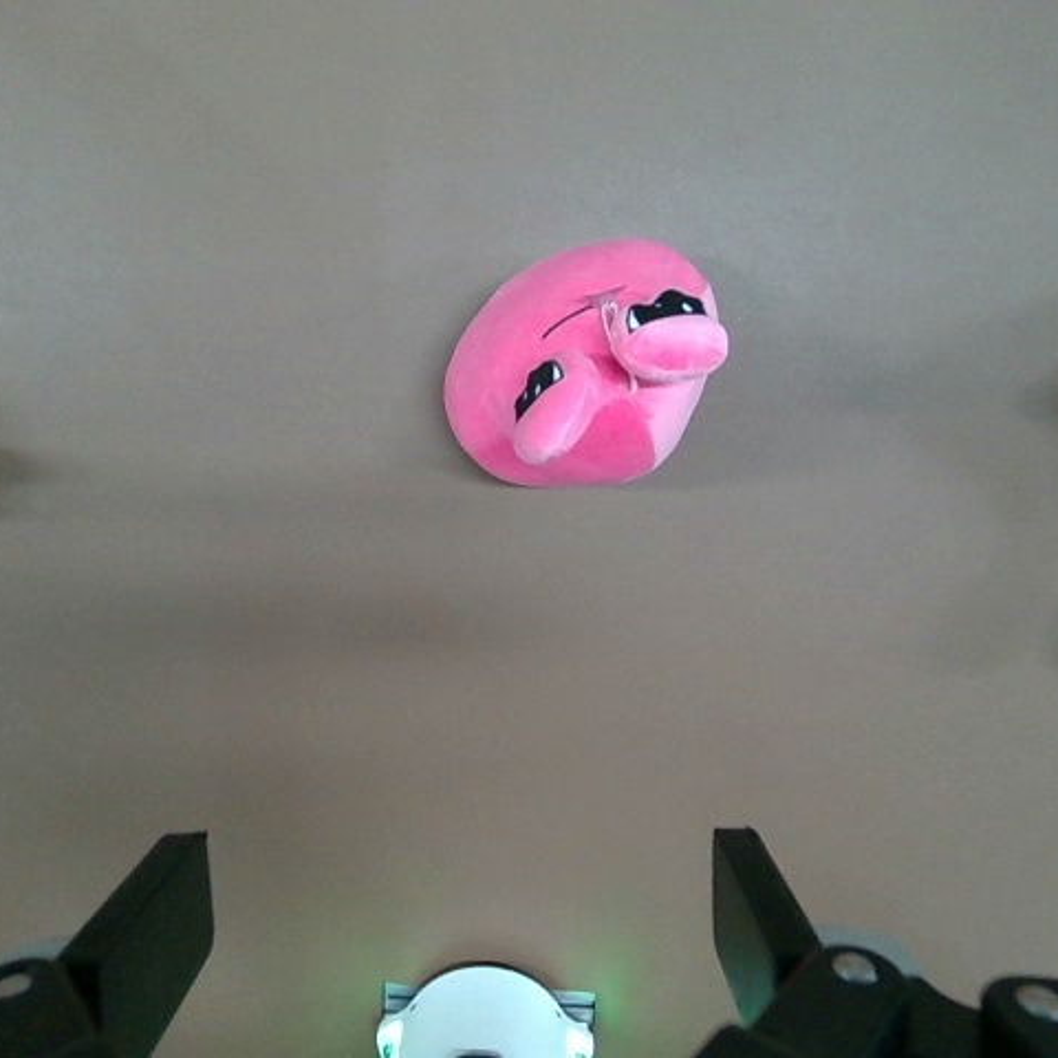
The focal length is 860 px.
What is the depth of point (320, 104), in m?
0.593
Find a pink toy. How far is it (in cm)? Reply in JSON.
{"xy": [574, 380], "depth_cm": 42.8}
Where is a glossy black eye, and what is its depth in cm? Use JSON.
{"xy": [673, 303], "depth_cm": 44.1}
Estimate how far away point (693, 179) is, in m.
0.598
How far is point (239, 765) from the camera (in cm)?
70.0
